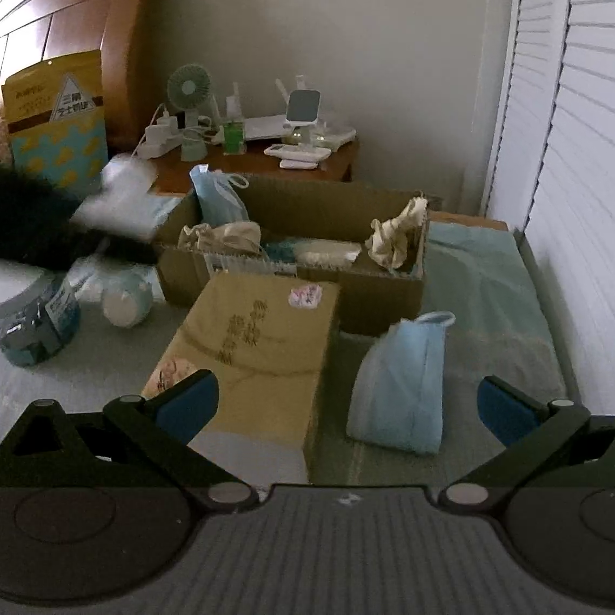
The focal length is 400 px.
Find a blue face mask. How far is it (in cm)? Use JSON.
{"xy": [397, 394], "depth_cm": 23.4}
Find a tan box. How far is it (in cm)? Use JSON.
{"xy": [259, 331], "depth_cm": 23.1}
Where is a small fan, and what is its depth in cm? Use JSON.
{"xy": [190, 84], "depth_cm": 71.9}
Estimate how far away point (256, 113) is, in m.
0.947
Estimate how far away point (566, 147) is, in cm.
35.6
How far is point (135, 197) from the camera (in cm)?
18.7
